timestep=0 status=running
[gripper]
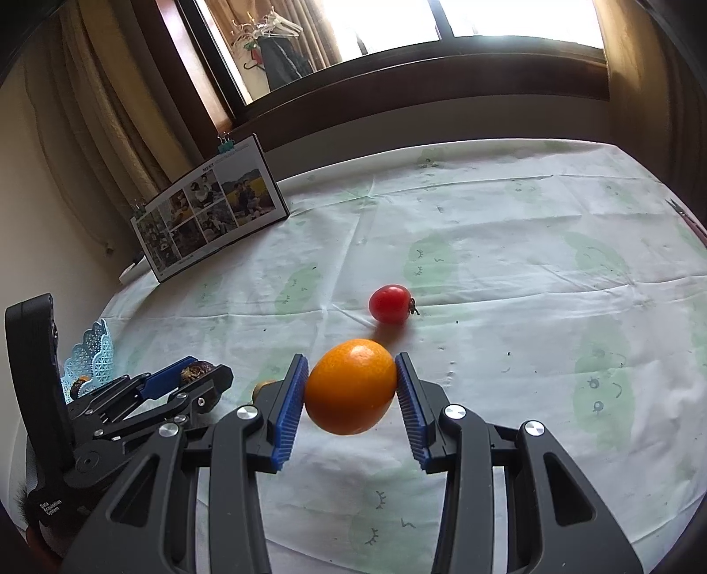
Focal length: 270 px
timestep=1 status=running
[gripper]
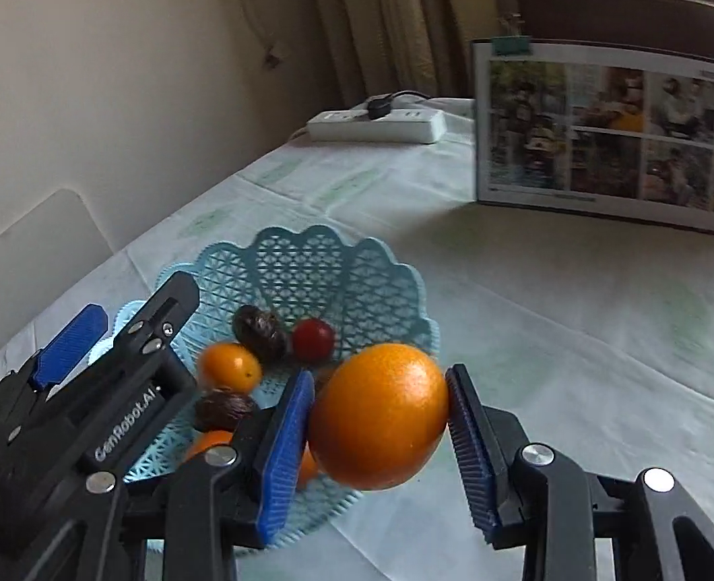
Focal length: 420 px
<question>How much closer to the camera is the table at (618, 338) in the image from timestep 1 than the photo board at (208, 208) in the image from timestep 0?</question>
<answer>16.5cm.</answer>
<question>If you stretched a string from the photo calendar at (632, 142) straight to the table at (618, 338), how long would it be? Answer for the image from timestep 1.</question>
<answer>16.4cm.</answer>
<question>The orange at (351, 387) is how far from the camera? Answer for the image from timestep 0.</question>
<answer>9.9cm.</answer>
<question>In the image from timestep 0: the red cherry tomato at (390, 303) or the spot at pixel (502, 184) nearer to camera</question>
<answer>The red cherry tomato at (390, 303).</answer>
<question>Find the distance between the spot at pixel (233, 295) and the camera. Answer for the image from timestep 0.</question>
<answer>29.1cm.</answer>
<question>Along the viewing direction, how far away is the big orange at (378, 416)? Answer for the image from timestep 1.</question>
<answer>10.3cm.</answer>
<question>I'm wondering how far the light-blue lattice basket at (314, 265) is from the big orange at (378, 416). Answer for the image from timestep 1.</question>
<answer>18.6cm.</answer>
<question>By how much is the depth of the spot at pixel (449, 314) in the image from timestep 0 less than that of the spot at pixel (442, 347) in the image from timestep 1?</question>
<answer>7.1cm.</answer>
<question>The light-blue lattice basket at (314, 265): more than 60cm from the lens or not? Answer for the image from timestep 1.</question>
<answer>No.</answer>
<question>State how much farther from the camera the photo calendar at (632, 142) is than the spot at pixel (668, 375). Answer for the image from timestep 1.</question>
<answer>7.4cm.</answer>
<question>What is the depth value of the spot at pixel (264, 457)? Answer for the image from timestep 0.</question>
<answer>6.1cm.</answer>
